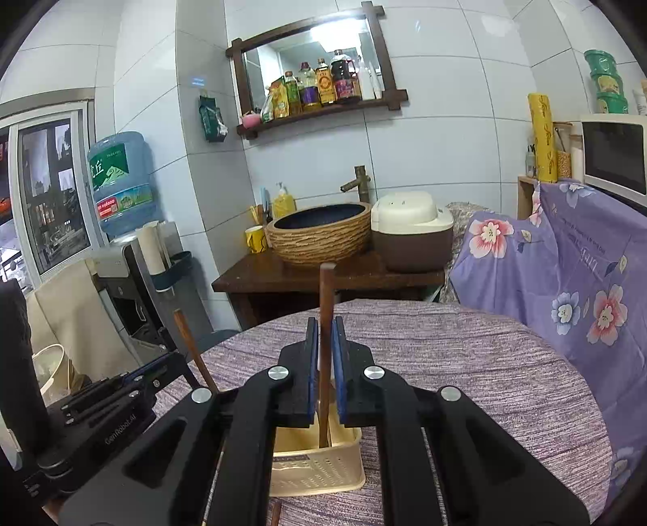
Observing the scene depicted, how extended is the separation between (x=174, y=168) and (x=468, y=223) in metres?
1.036

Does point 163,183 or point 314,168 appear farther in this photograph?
point 314,168

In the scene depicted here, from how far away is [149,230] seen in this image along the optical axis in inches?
25.85

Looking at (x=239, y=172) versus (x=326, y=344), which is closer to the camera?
(x=326, y=344)

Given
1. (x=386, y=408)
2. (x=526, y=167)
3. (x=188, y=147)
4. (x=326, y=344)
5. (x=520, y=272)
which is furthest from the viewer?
(x=526, y=167)

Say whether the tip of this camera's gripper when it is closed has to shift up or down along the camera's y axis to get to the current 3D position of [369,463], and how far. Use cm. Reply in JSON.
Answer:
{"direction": "down", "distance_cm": 21.1}

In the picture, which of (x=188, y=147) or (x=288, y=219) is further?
(x=288, y=219)

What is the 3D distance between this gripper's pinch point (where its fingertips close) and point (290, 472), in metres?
0.146

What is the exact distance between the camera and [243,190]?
1.091 metres

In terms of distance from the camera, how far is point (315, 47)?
81.8 cm

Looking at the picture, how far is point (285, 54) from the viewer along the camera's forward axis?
85.7 cm

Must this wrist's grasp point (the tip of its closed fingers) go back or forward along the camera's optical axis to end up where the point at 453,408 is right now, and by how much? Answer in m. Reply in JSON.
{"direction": "back", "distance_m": 0.074}

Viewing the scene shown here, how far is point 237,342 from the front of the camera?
0.502 meters

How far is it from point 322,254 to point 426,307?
1.187 ft

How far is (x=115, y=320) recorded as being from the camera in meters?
0.801

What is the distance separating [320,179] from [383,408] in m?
1.096

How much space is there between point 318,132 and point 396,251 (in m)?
0.682

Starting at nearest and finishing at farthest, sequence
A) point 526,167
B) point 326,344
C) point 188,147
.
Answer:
point 326,344 < point 188,147 < point 526,167

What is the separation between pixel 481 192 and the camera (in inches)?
36.06

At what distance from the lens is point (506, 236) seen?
0.536 meters

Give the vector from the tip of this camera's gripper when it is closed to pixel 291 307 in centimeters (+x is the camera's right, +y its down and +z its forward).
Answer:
(-14.2, 16.4, 92.9)

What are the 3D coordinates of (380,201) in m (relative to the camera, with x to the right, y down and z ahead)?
(0.167, -0.177, 0.711)

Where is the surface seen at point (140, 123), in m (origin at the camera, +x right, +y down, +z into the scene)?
(-0.776, -0.585, 0.715)

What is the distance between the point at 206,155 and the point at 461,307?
0.986 meters

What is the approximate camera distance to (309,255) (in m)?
0.759

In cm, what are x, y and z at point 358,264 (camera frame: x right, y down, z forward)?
(10.6, 1.0, 77.2)

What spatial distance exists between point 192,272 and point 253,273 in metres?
0.313
